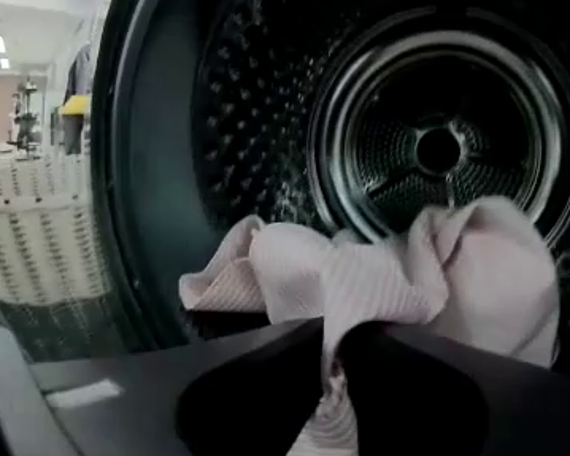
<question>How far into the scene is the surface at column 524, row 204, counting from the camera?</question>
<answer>~31.4 centimetres</answer>
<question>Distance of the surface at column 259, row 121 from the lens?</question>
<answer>~40.8 centimetres</answer>
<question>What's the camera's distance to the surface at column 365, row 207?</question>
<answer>~51.4 centimetres</answer>
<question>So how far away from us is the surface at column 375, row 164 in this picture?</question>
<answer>~48.5 centimetres</answer>
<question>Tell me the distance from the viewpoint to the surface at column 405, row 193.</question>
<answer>~46.2 centimetres</answer>
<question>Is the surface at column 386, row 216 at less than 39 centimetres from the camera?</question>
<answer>No</answer>
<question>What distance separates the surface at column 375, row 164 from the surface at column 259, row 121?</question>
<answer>~26.1 centimetres</answer>
